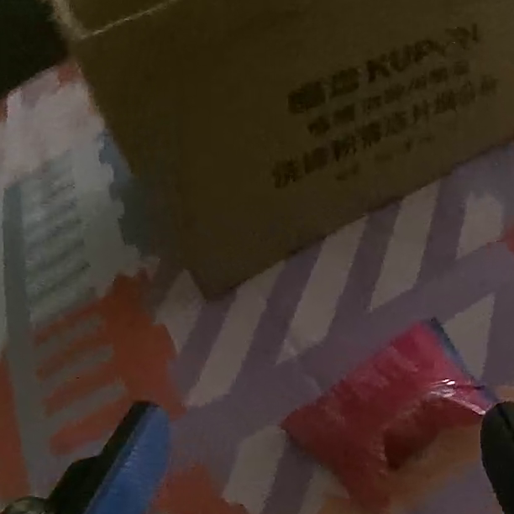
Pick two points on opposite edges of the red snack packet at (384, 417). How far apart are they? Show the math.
Real span ≈ 6.6 cm
Opposite edges: (327, 469), (453, 356)
Apparent span = √((453 - 327)² + (469 - 356)²) = 169 px
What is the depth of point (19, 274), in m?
0.305
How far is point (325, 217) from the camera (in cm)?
26.3
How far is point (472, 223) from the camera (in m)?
0.266
